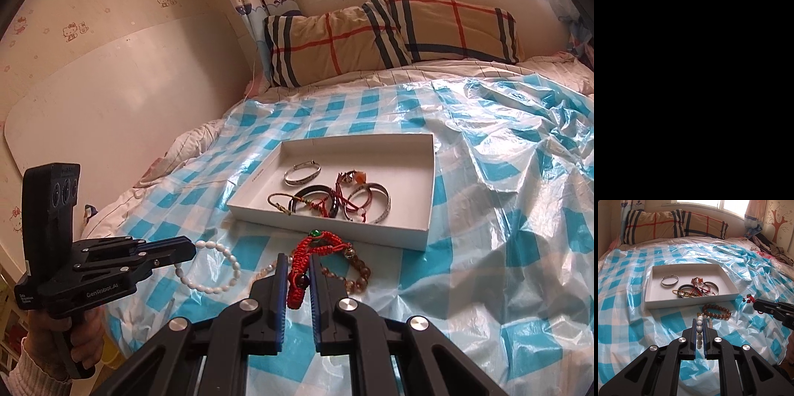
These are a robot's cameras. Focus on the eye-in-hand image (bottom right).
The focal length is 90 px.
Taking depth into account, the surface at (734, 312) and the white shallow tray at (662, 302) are 8 inches apart.
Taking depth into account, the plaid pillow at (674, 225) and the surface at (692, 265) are 27 inches apart.
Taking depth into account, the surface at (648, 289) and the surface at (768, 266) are 28 inches apart.
